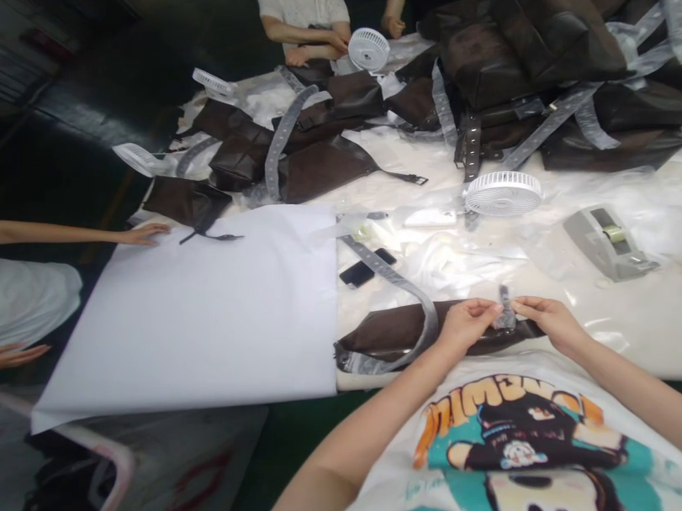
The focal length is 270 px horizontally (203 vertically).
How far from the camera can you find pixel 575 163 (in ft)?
1.84

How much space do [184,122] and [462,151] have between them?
4.747ft

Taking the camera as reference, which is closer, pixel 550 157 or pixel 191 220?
pixel 550 157

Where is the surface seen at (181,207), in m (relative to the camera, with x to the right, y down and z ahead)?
(-0.549, -0.236, 1.106)

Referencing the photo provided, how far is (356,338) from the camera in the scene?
51.8 centimetres

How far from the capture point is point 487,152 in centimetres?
64.5

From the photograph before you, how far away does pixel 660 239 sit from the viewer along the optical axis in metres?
0.43

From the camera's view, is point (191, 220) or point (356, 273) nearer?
point (356, 273)

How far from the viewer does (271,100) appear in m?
1.25

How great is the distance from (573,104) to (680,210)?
0.43m

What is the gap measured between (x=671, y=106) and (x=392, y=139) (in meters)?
0.76

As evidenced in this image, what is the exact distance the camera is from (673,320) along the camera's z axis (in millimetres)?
401

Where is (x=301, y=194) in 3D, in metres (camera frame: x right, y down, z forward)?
(-0.123, -0.279, 0.940)

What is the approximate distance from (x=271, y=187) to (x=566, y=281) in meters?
0.94

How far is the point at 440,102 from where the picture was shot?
0.72 m

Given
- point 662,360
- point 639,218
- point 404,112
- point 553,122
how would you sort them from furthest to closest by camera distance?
point 404,112, point 553,122, point 639,218, point 662,360

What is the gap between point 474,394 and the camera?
27.2 centimetres

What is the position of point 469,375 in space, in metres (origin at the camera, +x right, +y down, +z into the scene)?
(0.161, 0.200, 0.321)

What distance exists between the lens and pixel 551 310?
0.35 metres

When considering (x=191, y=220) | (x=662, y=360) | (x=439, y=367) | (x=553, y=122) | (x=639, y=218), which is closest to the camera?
(x=439, y=367)

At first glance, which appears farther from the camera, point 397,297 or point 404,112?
point 404,112

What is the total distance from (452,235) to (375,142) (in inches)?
22.75

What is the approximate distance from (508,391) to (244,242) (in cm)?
88.3
